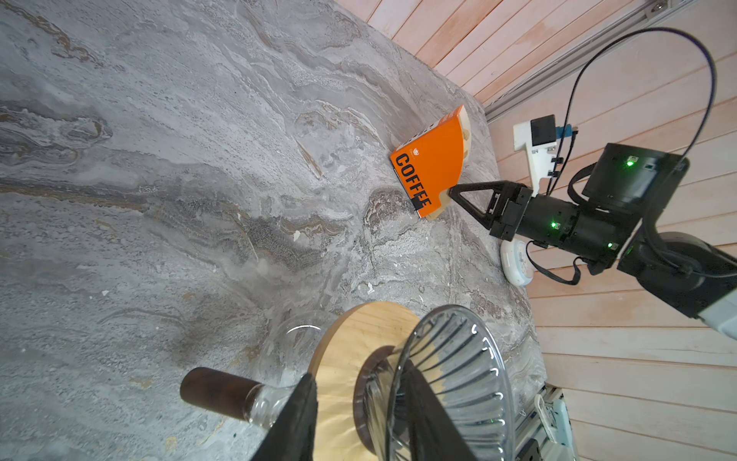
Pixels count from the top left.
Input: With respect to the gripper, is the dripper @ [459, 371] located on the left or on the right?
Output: right
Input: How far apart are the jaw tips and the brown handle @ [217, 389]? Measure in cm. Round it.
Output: 12
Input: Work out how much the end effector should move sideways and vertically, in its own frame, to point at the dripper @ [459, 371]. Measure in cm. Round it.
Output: right: 7, then down: 7
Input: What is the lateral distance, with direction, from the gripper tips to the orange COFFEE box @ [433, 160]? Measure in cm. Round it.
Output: right: 11
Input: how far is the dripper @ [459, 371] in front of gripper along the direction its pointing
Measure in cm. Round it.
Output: 6
